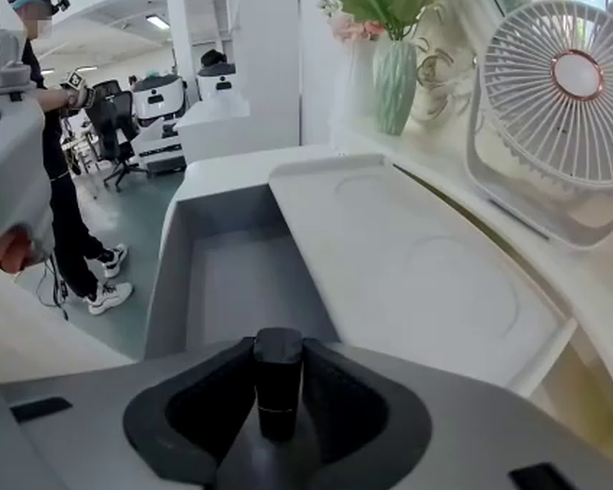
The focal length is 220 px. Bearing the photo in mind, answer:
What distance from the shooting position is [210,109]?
114.6 cm

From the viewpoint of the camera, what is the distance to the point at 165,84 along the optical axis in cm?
161.9

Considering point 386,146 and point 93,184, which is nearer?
point 386,146

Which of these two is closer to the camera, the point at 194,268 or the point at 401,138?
the point at 194,268

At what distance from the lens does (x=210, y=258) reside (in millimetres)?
222

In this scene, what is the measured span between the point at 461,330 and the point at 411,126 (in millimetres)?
326

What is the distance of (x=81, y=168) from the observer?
6.381 feet

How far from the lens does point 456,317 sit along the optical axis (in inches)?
4.27

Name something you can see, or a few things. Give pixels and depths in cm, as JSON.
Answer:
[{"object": "small black makeup tube", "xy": [279, 383], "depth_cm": 9.8}, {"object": "grey box floor", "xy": [236, 272], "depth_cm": 21.3}]

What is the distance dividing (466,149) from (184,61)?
3515mm

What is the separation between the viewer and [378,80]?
25.3 centimetres

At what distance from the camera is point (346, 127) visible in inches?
12.53

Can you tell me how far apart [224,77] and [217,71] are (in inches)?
4.67

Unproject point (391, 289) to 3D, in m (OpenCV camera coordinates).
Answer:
(0.049, 0.026, 0.124)

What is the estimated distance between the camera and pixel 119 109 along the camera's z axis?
1.44m

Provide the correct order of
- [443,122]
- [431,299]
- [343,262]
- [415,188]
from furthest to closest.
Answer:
1. [443,122]
2. [415,188]
3. [343,262]
4. [431,299]

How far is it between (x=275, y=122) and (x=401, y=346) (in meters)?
1.09

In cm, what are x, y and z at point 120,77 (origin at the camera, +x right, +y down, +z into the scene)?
(-299.7, -278.6, 223.7)
